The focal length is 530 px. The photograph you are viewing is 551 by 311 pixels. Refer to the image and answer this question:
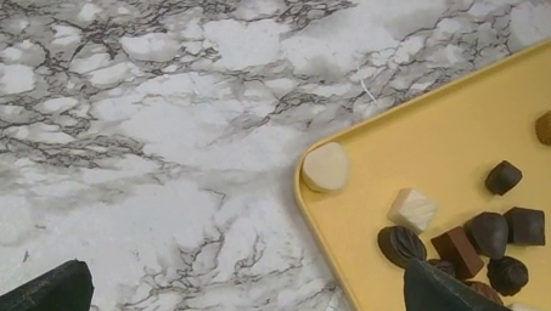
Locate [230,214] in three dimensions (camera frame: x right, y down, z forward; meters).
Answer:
(-0.030, 0.040, 0.349)

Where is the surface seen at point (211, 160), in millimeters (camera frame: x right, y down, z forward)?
(-44, 4, 358)

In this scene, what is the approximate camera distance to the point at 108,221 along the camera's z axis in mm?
328

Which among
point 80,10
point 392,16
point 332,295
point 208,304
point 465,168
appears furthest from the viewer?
point 392,16

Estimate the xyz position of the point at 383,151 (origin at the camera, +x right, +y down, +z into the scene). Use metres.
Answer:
(0.079, -0.002, 0.389)

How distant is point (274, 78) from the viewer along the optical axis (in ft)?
1.282

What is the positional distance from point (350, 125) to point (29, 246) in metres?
0.232

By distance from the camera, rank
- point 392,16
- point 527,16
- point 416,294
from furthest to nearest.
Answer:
1. point 527,16
2. point 392,16
3. point 416,294

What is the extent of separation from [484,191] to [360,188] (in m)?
0.101

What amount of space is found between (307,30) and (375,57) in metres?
0.057

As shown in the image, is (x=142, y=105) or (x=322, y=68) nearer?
(x=142, y=105)

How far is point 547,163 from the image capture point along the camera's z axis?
42.1cm

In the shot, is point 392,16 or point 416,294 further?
point 392,16

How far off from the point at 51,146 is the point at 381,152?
22.6 centimetres

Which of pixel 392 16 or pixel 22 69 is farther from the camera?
pixel 392 16

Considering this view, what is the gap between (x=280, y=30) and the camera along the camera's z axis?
1.330ft

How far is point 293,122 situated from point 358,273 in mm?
116

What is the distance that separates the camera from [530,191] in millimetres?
409

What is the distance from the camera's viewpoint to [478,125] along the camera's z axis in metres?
0.417

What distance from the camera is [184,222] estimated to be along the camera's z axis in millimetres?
339

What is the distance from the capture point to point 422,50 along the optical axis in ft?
1.418

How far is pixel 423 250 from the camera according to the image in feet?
1.173

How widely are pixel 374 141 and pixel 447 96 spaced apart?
77mm
